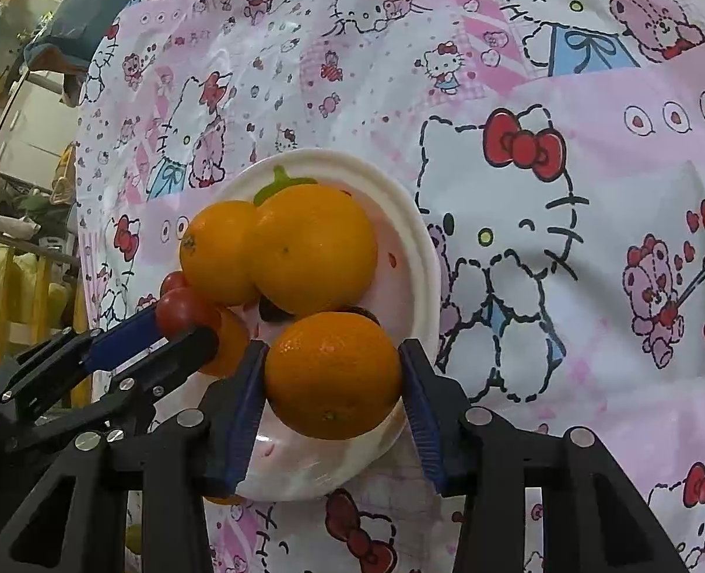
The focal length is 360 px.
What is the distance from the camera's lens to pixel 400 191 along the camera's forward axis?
16.1 centimetres

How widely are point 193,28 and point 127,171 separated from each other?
0.175 m

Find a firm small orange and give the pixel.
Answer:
(332,376)

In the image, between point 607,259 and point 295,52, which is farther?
point 295,52

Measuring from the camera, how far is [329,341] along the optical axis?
0.103 meters

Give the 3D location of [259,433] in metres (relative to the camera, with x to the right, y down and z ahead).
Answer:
(-0.052, 0.086, 0.192)

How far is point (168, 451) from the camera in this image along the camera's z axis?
64 mm

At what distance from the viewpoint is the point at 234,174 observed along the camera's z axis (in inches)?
9.57

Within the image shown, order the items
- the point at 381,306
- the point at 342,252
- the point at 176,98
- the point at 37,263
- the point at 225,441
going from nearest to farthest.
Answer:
1. the point at 225,441
2. the point at 342,252
3. the point at 381,306
4. the point at 176,98
5. the point at 37,263

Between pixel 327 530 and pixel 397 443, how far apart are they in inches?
2.92

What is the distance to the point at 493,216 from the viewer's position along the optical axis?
143mm

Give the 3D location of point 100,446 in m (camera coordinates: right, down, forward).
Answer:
(-0.056, 0.038, 0.061)

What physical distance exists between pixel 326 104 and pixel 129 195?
221 mm

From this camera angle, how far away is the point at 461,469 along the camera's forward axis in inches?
2.63

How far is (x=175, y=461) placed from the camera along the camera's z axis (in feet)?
0.204

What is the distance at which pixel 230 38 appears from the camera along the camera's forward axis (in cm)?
28.0

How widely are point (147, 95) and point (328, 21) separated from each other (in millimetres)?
245

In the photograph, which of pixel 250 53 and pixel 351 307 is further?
pixel 250 53
